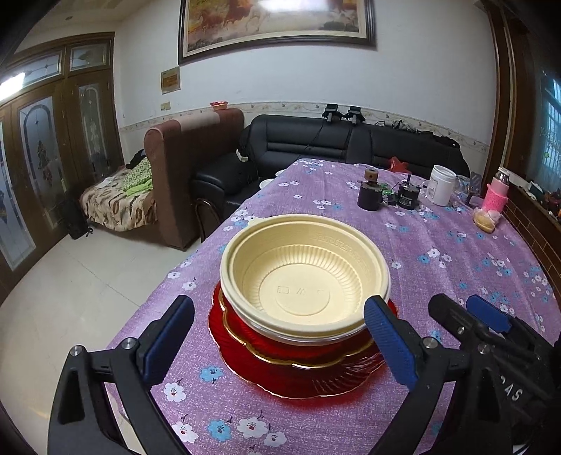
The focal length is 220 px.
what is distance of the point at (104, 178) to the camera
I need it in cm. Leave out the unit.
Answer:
199.6
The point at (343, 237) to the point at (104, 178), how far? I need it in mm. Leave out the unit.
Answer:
2988
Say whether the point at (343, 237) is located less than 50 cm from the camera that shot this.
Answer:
yes
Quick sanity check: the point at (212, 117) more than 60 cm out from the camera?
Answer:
yes
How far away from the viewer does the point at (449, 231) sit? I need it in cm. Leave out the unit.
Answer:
40.0
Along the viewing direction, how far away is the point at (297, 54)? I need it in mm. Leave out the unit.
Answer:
1311
